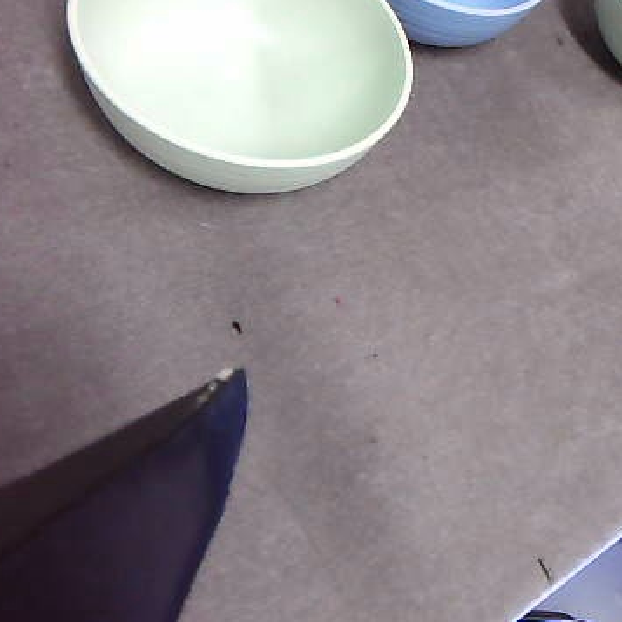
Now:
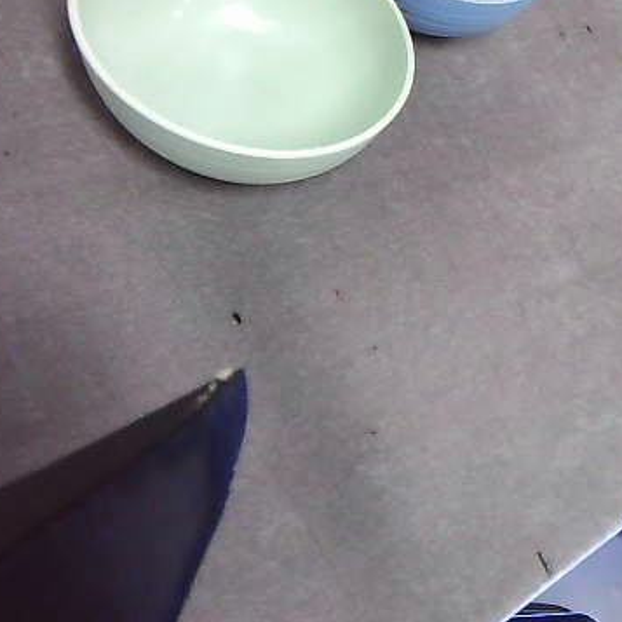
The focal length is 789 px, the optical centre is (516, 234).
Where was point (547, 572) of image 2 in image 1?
[549, 579]
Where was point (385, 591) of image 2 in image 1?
[387, 599]
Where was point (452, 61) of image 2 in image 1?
[451, 70]
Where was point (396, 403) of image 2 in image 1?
[396, 411]
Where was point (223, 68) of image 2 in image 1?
[223, 78]
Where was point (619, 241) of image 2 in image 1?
[618, 247]
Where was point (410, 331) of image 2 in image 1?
[410, 339]
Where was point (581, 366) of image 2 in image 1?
[581, 373]
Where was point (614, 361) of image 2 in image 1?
[614, 367]
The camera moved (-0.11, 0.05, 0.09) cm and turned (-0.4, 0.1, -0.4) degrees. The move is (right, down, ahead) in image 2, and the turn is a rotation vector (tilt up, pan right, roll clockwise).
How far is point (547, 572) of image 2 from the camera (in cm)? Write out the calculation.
Match in image 1: (549, 579)
Lens distortion: small
Without the rotation = (549, 579) rotated by (0.4, -0.1, 0.4) degrees = (545, 573)
Disparity in x = 545 - 547 = -2 px, too small to triangulate
Estimated depth ≈ 32.0 cm
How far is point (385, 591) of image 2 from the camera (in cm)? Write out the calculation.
Match in image 1: (387, 599)
Lens distortion: small
Without the rotation = (387, 599) rotated by (0.4, -0.1, 0.4) degrees = (383, 592)
Disparity in x = 383 - 385 = -2 px, too small to triangulate
Estimated depth ≈ 29.1 cm
